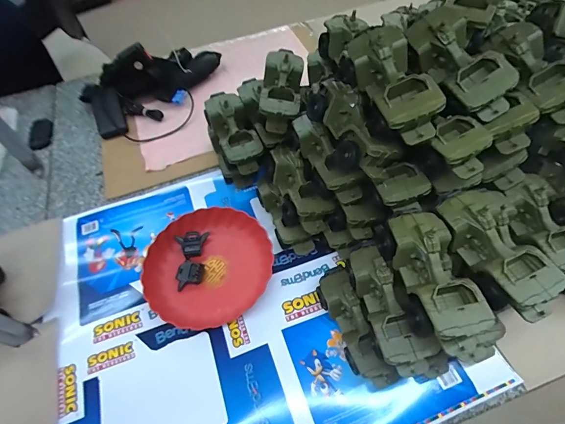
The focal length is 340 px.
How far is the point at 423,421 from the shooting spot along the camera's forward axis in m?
0.509

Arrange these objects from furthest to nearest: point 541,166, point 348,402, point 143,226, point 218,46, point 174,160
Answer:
point 218,46 > point 174,160 > point 143,226 > point 541,166 > point 348,402

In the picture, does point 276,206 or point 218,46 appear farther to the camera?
point 218,46

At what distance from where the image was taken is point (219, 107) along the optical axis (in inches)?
28.20

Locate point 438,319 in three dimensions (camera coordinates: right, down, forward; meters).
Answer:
(0.185, 0.128, 0.399)

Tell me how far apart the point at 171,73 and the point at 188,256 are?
1.780ft

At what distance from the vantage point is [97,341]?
1.961ft

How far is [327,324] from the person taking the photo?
0.602 m

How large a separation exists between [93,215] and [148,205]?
0.119 meters

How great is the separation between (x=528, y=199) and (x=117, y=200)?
0.815 meters

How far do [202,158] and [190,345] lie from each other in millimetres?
437

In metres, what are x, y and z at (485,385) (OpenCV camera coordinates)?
(0.318, 0.272, 0.526)

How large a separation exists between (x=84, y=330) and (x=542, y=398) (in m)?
1.404

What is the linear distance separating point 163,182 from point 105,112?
0.938 feet

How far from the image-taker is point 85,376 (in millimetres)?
569

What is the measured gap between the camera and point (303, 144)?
24.12 inches

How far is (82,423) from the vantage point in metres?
0.533

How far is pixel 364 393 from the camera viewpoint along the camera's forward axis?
53.9 cm

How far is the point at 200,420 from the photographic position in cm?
52.8

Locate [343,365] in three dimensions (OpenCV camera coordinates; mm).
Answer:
(102, 257, 563)

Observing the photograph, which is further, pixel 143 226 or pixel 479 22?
pixel 143 226

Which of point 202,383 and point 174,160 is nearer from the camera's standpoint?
point 202,383

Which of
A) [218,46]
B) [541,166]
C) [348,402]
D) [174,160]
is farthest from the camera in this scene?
[218,46]
